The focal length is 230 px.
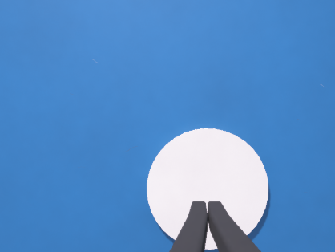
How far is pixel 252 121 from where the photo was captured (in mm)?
179

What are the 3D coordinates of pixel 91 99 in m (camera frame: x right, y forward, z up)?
(-0.060, 0.193, 0.021)

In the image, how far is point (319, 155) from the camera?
6.83 inches

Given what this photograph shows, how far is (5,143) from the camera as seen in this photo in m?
0.202

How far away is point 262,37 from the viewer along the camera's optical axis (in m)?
0.176

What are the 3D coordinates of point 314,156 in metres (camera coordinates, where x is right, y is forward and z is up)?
(0.118, 0.174, -0.025)

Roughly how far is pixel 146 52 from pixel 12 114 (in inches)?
4.72

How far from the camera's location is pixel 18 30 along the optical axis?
0.198 metres

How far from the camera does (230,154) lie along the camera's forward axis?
177 millimetres

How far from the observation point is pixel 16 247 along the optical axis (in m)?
0.203

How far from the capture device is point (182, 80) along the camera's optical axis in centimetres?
18.4

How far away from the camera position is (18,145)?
0.658ft

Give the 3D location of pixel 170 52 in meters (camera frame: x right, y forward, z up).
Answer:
(0.003, 0.185, 0.059)
